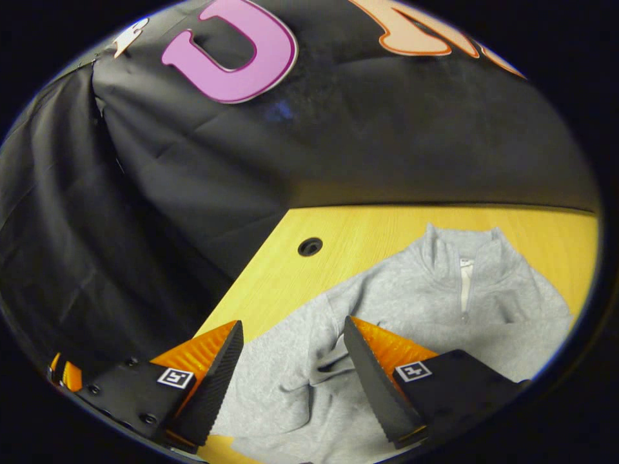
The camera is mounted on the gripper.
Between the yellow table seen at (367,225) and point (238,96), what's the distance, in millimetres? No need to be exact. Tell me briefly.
Roughly 406 mm in a straight line.
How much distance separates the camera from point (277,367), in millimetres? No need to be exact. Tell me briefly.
Roughly 234 mm from the viewpoint.
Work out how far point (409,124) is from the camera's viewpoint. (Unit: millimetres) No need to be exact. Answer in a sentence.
Point (409,124) sits about 270 mm away.
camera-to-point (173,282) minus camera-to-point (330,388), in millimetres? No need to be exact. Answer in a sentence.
The gap is 483 mm.
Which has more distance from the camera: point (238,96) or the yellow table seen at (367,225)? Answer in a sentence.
The yellow table seen at (367,225) is more distant.
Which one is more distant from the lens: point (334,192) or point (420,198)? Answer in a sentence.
The more distant is point (334,192).
